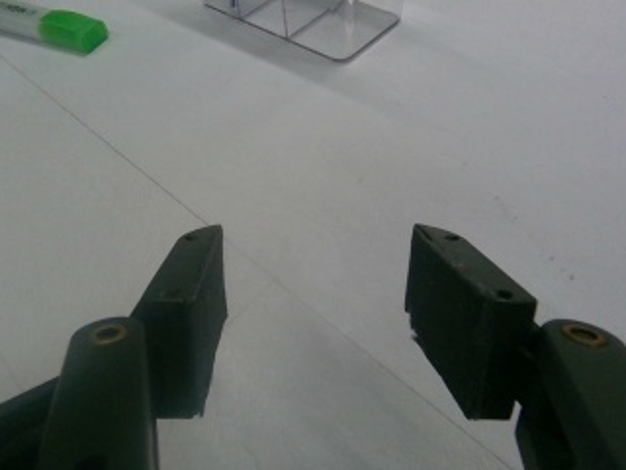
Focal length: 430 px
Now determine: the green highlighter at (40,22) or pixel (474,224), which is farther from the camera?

When the green highlighter at (40,22) and pixel (474,224) are compared by camera distance, the farther is the green highlighter at (40,22).

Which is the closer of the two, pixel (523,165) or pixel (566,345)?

Checking pixel (523,165) against pixel (566,345), the one with less depth is pixel (566,345).

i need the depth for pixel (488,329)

Pixel (488,329) sits 7.4 cm from the camera.

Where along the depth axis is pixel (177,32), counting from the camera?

The camera sees pixel (177,32) at a depth of 27.0 cm.

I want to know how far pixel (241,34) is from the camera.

The camera sees pixel (241,34) at a depth of 26.3 cm.

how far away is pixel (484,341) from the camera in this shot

The distance from the camera to pixel (484,341) is 7.5 cm.

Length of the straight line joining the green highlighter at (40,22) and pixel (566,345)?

As the crow flies, the green highlighter at (40,22) to pixel (566,345) is 33.4 cm.

